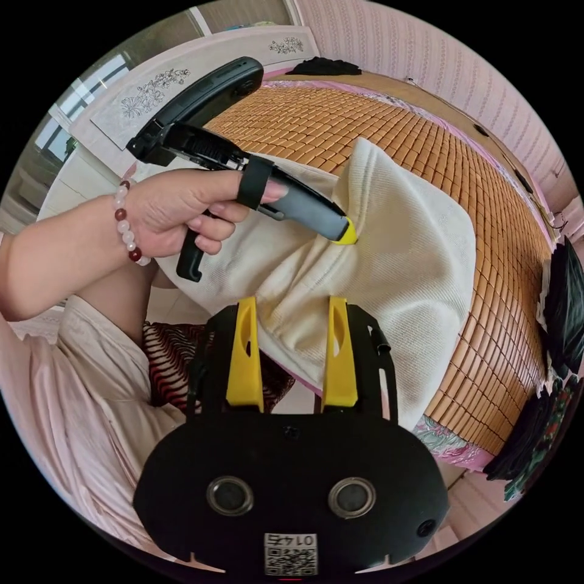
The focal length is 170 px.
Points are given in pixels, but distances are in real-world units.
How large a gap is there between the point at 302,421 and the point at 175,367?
1.075 ft

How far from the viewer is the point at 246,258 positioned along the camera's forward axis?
0.728 feet

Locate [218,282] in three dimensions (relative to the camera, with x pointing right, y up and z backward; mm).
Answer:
(-106, 21, -229)

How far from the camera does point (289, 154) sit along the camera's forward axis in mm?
292

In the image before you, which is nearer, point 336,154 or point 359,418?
point 359,418

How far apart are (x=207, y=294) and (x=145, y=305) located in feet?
0.771

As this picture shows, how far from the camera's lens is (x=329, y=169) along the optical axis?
0.885 ft

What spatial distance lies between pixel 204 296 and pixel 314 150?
1.195 feet

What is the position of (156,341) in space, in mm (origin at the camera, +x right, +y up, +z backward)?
(-283, -91, -282)

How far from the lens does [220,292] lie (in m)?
0.229

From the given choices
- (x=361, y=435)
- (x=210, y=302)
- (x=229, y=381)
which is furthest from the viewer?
(x=210, y=302)

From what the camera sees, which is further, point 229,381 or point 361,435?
point 229,381

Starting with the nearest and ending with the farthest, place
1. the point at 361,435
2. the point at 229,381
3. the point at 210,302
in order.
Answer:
the point at 361,435, the point at 229,381, the point at 210,302

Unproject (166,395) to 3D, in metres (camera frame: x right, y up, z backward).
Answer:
(-0.235, -0.180, -0.236)

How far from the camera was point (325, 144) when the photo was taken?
288mm

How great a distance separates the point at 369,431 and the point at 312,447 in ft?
0.063

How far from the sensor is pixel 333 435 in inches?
1.68

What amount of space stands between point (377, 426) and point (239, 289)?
0.698 ft

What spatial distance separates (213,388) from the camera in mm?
62

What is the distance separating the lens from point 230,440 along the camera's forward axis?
0.132ft

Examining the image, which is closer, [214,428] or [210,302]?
[214,428]

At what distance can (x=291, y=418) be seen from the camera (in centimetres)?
4.8
